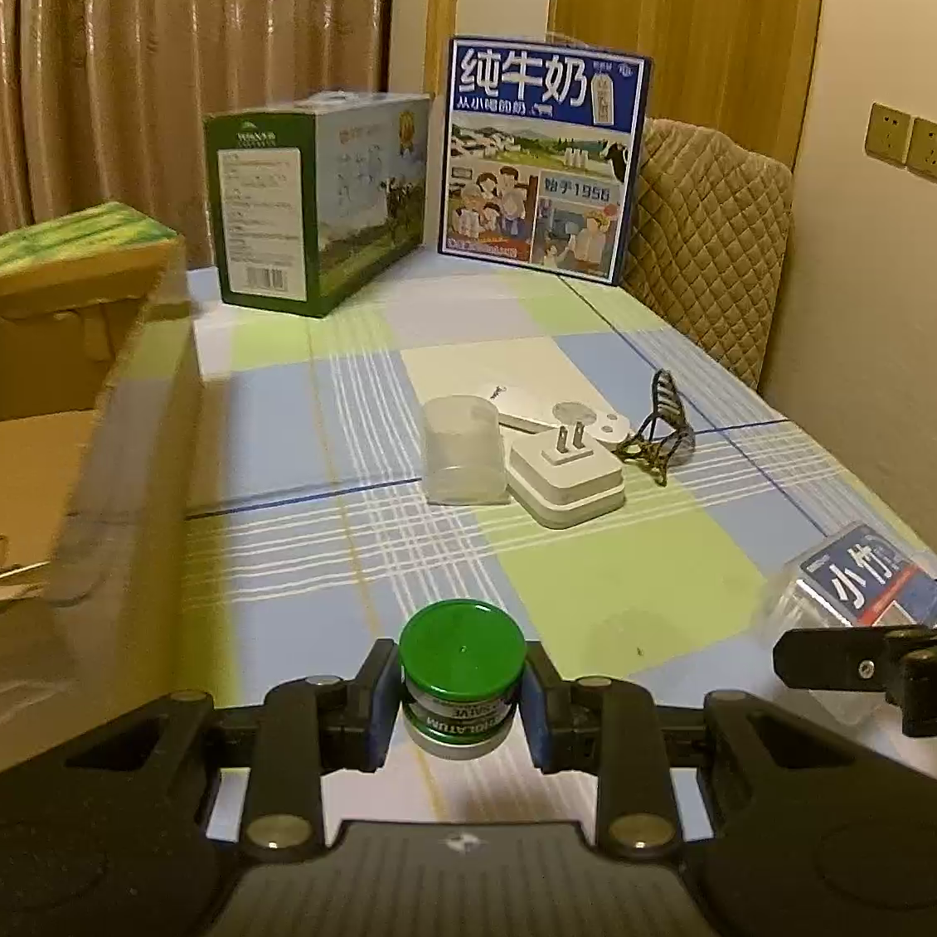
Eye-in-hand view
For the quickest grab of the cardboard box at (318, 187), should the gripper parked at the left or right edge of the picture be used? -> left
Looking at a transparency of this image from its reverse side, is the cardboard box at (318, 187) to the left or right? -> right
